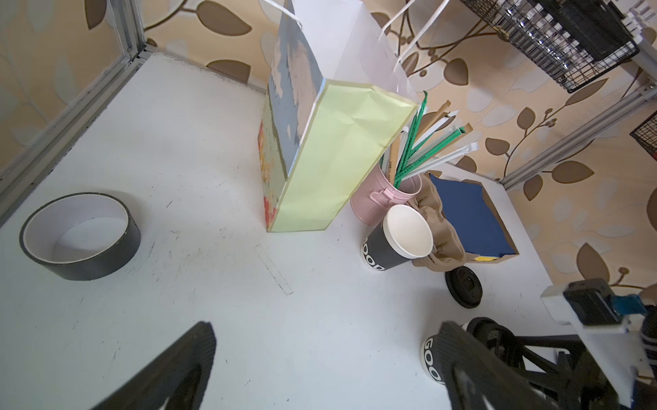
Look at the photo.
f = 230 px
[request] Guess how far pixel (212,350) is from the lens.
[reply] 0.094 metres
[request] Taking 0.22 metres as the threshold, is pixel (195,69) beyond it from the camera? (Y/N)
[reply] Y
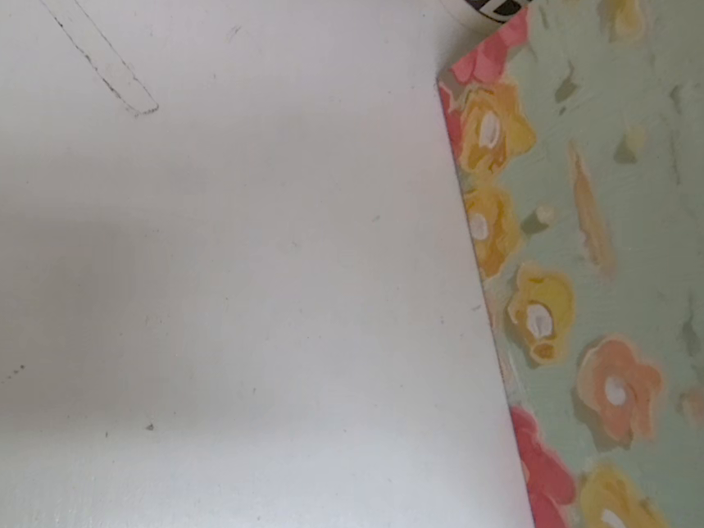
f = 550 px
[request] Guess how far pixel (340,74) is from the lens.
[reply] 0.259 metres
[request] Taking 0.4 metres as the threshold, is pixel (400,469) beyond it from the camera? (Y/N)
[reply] N
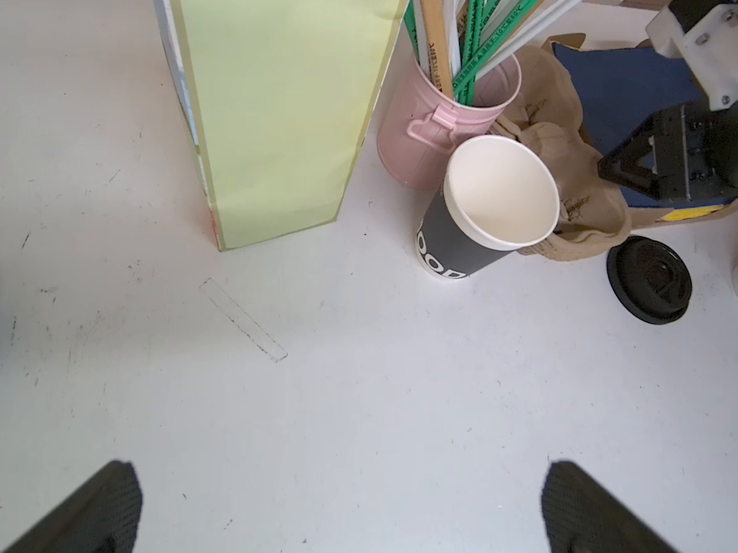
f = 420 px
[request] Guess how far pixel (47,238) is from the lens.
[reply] 0.320 metres
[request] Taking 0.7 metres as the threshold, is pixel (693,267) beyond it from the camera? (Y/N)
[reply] N
